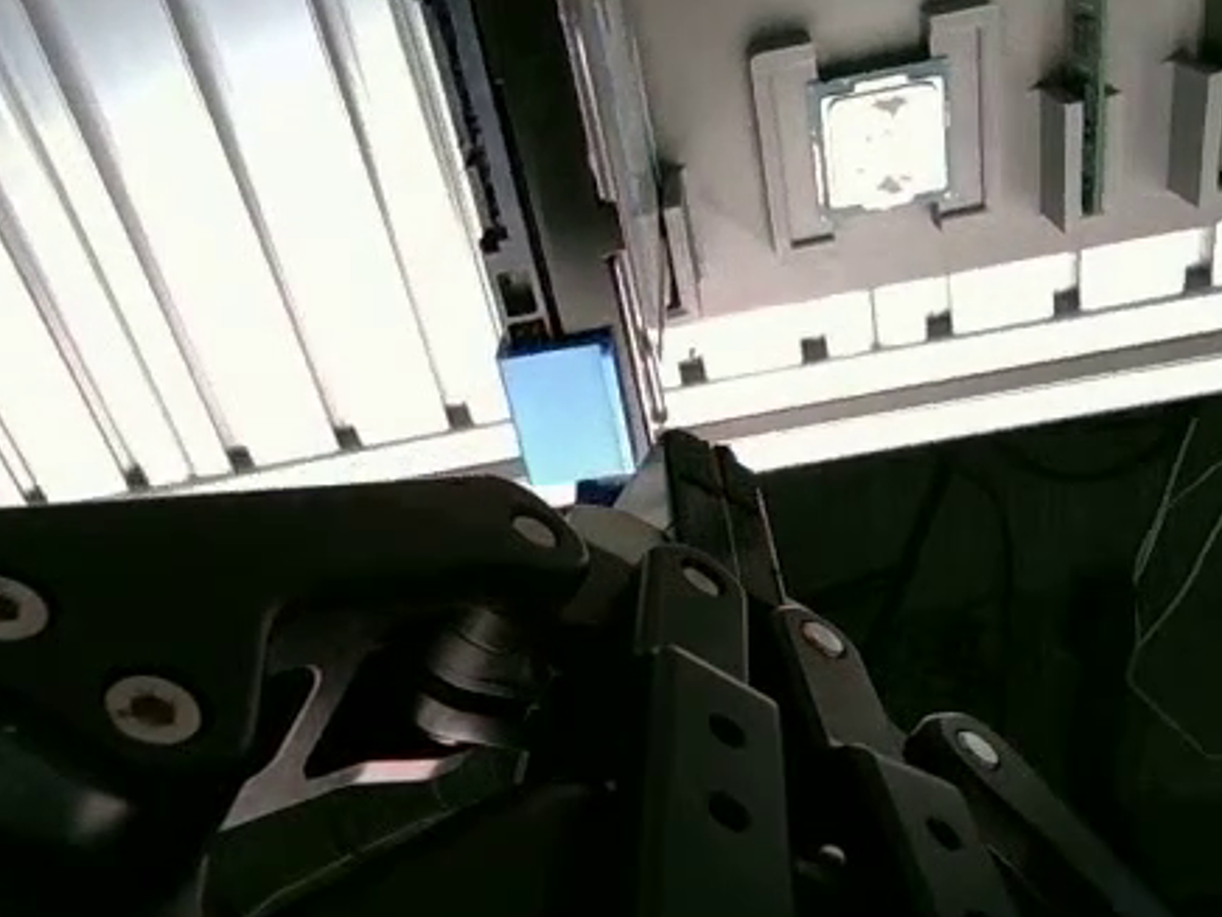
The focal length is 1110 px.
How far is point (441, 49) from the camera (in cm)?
16.9
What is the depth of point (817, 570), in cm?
137.3
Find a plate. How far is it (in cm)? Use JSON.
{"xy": [702, 37], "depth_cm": 29.8}
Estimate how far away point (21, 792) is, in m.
0.068
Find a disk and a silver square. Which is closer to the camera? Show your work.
Disk: at (564, 410), depth ≈ 19.7 cm
Silver square: at (881, 138), depth ≈ 30.0 cm
Comparison: 19.7 < 30.0
Answer: disk
